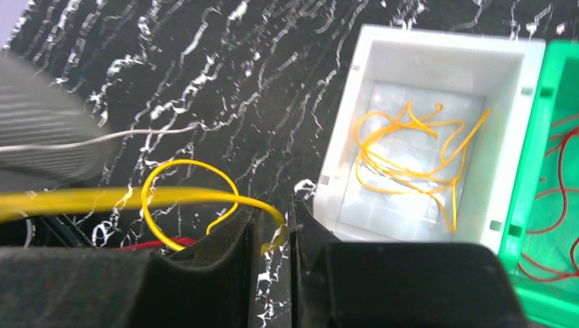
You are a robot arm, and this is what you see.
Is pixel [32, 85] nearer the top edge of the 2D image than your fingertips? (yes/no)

Yes.

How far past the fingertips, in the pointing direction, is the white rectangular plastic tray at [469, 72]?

The white rectangular plastic tray at [469, 72] is 4.7 inches ahead.

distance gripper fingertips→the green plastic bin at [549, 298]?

About 7.8 inches.

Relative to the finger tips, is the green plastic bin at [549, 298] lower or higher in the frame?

The green plastic bin at [549, 298] is lower in the frame.

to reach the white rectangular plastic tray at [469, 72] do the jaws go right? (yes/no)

Yes

